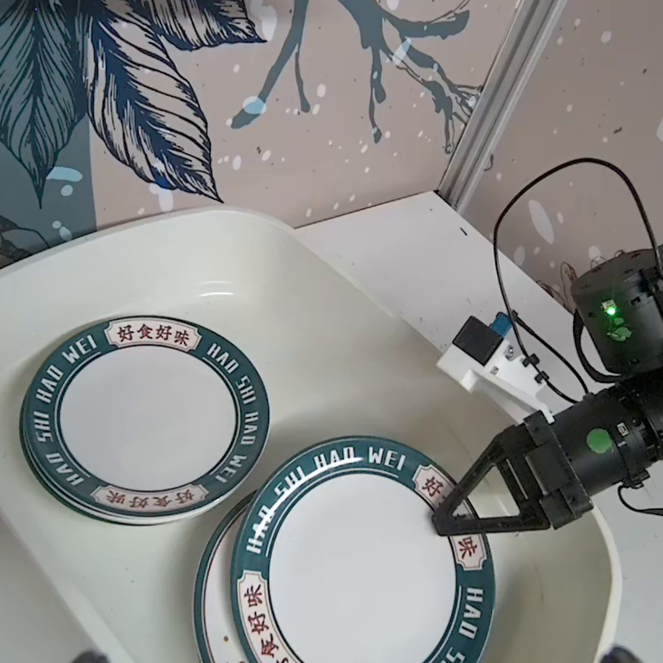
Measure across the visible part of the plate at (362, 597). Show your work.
Actual size ≈ 15.5 cm
Opposite edges: (246, 653), (446, 538)
Size in the image = sqrt((446 - 246)^2 + (653 - 538)^2) = 231 px
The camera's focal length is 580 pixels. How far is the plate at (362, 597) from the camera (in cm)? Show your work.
Depth = focal length * actual size / size in the image = 580 * 15.5 / 231 = 38.9 cm
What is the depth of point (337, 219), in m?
0.76
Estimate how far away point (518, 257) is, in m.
0.90
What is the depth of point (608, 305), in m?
0.36
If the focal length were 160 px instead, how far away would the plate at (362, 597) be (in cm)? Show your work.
Depth = focal length * actual size / size in the image = 160 * 15.5 / 231 = 10.7 cm
